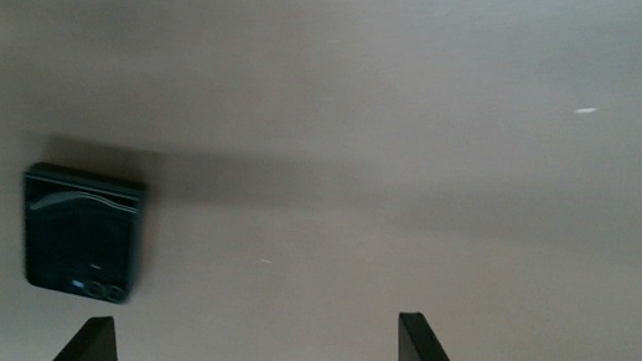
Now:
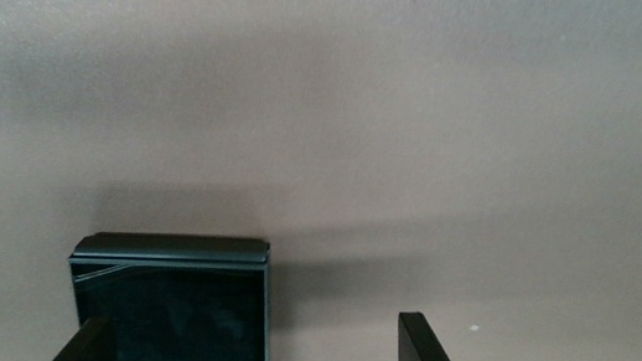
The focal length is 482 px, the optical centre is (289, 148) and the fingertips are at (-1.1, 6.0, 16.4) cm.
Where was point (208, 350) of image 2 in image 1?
[99, 244]
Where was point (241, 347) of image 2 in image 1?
[119, 246]
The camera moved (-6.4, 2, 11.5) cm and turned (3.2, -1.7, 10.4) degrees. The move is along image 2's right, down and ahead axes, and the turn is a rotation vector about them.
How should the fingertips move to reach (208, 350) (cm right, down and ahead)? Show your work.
Match in image 1: (99, 244)
Lens distortion: small
Without the rotation = (99, 244) rotated by (-3.2, 1.7, -10.4) degrees = (135, 303)
Parallax in x = 135 − 208 = -73 px
Pixels from centre = 135 − 289 = -154 px
Depth = (focal length × move right − pixels from centre × move ahead) / parallax = (482 × (-6.4) − (-154) × 11.5) / (-73) = (-3084.8 − (-1771)) / (-73) = -1313.8 / (-73) = 18.0 cm
Right of the camera = (x − centre x) × depth / focal length = (208 − 289) × 18.0 / 482 = -3.0 cm
Down from the camera = (y − centre y) × depth / focal length = (350 − 148) × 18.0 / 482 = 7.5 cm
Offset = (right, down, depth) − fingertips = (-3.0, 7.5, 18.0) − (-1.1, 6.0, 16.4) = (-1.9, 1.5, 1.6) cm
Between the fingers? maybe
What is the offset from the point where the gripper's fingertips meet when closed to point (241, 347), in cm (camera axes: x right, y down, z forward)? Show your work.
Match in image 1: (119, 246)
Lens distortion: small
Without the rotation = (119, 246) rotated by (-3.2, 1.7, -10.4) degrees = (155, 301)
Parallax in x = 155 − 241 = -86 px
Pixels from centre = 155 − 289 = -134 px
Depth = (focal length × move right − pixels from centre × move ahead) / parallax = (482 × (-6.4) − (-134) × 11.5) / (-86) = (-3084.8 − (-1541)) / (-86) = -1543.8 / (-86) = 18.0 cm
Right of the camera = (x − centre x) × depth / focal length = (241 − 289) × 18.0 / 482 = -1.8 cm
Down from the camera = (y − centre y) × depth / focal length = (347 − 148) × 18.0 / 482 = 7.4 cm
Offset = (right, down, depth) − fingertips = (-1.8, 7.4, 18.0) − (-1.1, 6.0, 16.4) = (-0.7, 1.4, 1.6) cm
Between the fingers? maybe
